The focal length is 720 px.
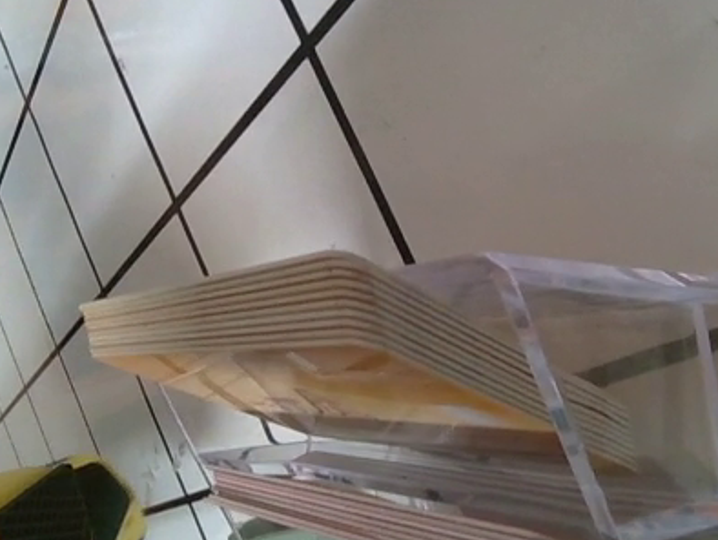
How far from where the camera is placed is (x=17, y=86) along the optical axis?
13.94 inches

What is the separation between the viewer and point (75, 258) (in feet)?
1.159

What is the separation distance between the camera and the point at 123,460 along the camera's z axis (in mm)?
381

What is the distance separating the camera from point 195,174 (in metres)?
0.244

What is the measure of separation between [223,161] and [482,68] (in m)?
0.109

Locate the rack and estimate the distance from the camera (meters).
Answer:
(676, 320), 0.120 meters

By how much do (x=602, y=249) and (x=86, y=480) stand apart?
0.478ft

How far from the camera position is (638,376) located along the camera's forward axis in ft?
0.412

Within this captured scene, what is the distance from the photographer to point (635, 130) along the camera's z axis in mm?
122

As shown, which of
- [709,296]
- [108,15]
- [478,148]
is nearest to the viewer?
[709,296]

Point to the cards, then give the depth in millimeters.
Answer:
(348,338), 75 millimeters

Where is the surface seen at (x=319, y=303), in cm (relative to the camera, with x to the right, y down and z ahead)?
(-0.4, 0.3, 7.7)

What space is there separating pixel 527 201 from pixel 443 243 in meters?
0.027

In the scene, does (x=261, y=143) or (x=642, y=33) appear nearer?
(x=642, y=33)

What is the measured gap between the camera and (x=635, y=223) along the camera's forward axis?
127 mm

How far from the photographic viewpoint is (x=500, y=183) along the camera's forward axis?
0.484ft

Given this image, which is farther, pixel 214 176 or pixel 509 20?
pixel 214 176

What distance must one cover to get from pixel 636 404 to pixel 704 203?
37 mm

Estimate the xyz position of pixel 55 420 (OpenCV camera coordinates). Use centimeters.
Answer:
(-18.6, 9.2, 45.8)
